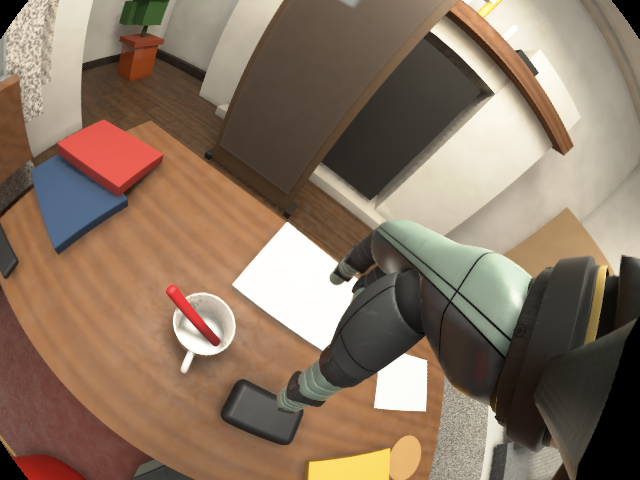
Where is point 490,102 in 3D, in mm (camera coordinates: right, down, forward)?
(1050, -847, 939)

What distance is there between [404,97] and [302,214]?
3.242 ft

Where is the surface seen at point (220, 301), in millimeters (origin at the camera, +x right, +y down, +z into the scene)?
(-155, 96, 323)

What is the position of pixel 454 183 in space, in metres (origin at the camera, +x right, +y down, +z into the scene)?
(0.940, -0.395, 1.366)

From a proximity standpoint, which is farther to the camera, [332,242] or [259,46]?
[332,242]

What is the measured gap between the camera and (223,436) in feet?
0.843

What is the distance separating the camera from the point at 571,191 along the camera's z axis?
1173 millimetres

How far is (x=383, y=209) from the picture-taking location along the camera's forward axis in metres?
1.694

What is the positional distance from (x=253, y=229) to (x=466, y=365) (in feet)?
1.748

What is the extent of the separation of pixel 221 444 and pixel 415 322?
0.405 metres

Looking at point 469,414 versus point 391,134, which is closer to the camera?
point 469,414

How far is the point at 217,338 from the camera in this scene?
335mm

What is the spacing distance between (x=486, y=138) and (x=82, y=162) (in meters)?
1.851

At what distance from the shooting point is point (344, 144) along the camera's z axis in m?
1.492

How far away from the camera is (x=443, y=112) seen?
1124 mm

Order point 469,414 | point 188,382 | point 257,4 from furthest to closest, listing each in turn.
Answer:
1. point 257,4
2. point 469,414
3. point 188,382

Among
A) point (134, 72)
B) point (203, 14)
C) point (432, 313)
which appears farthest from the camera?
point (203, 14)

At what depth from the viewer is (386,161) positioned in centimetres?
147.1

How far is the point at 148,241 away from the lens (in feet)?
1.216

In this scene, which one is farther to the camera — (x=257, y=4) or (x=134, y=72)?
(x=134, y=72)

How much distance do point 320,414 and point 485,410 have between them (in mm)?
846

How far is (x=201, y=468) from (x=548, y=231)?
2.691m

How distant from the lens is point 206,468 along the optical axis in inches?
7.97
